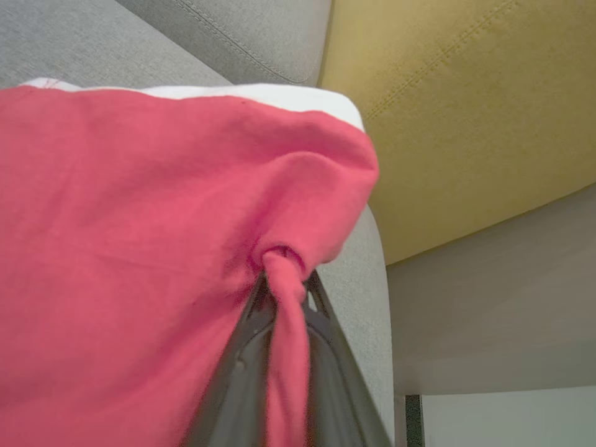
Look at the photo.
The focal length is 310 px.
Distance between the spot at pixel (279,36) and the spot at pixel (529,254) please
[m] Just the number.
0.464
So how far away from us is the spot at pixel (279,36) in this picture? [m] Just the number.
0.444
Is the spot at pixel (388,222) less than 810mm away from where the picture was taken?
Yes.
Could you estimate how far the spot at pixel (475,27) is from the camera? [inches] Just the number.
12.1
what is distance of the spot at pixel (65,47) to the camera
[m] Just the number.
0.191
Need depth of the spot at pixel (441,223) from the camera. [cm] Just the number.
47.9
